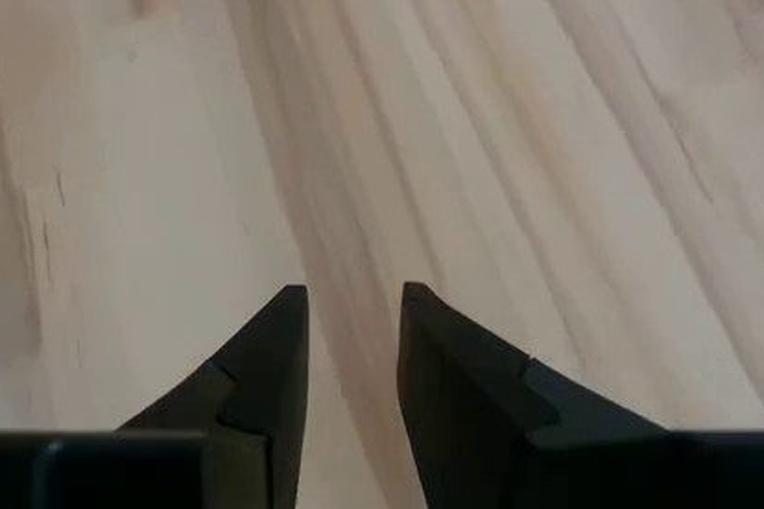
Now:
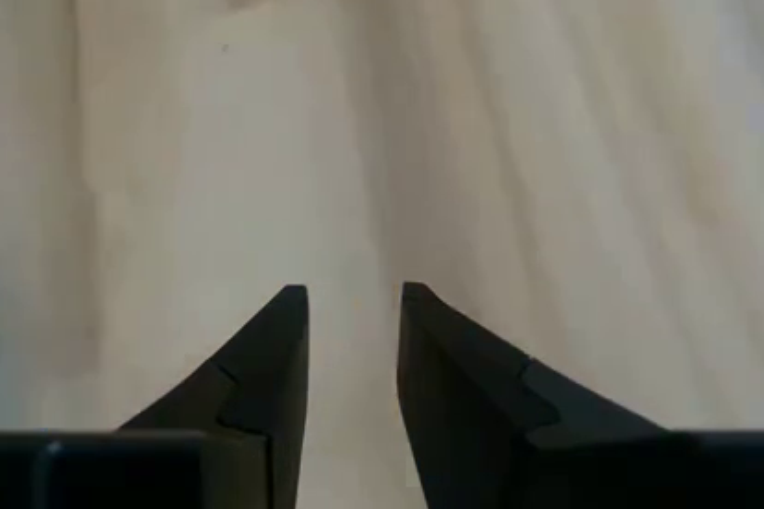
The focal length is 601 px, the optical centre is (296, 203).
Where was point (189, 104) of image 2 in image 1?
[102, 108]
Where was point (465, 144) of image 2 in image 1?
[349, 121]
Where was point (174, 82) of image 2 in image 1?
[86, 89]
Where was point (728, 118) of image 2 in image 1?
[552, 82]
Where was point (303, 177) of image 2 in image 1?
[213, 162]
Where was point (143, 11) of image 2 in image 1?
[50, 29]
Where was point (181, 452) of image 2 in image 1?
on the gripper
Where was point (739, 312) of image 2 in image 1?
[574, 232]
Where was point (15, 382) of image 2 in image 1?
out of view
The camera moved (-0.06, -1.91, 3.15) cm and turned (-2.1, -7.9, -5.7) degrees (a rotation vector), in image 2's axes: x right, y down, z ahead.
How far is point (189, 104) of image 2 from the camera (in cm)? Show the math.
Match in image 1: (102, 108)
Lens distortion: small
Without the rotation = (102, 108) rotated by (2.1, 7.9, 5.7) degrees = (200, 74)
Shift in y = 74 − 104 = -30 px
Pixels from centre = 74 − 203 = -129 px
Depth = (focal length × move down − pixels from centre × move ahead) ÷ shift = (601 × (-1.91) − (-129) × 3.15) ÷ (-30) = (-1147.91 − (-406.35)) ÷ (-30) = -741.56 ÷ (-30) = 24.7 cm
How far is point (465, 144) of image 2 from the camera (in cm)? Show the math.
Match in image 1: (349, 121)
Lens distortion: small
Without the rotation = (349, 121) rotated by (2.1, 7.9, 5.7) degrees = (444, 106)
Shift in y = 106 − 144 = -38 px
Pixels from centre = 106 − 203 = -97 px
Depth = (focal length × move down − pixels from centre × move ahead) ÷ shift = (601 × (-1.91) − (-97) × 3.15) ÷ (-38) = (-1147.91 − (-305.55)) ÷ (-38) = -842.36 ÷ (-38) = 22.2 cm
